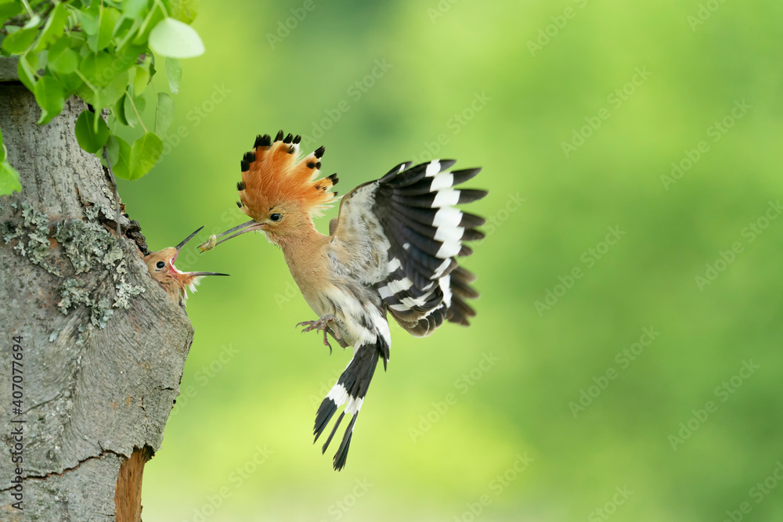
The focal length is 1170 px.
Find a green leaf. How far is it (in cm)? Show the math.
Position in the image: (175, 40)
Opposite edges: (149, 33), (203, 47)
Apparent size = √((203 − 149)² + (47 − 33)²) = 56 px
Real size ≈ 4.5 cm
Depth = focal length × real size ÷ apparent size = 1170 × 4.5 ÷ 56 = 94.0 cm
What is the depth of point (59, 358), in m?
1.173
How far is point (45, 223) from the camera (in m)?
1.188
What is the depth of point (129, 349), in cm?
120.5
